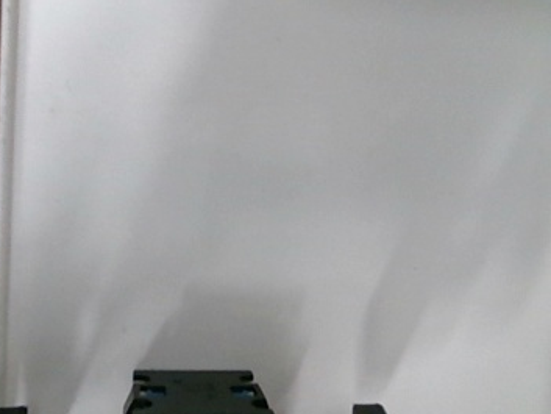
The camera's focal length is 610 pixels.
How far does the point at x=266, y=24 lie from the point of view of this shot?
15.2 centimeters
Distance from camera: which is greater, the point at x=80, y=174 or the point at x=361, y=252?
the point at x=361, y=252
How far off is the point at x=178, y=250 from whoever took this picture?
15.6 centimeters
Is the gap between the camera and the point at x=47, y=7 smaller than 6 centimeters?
no
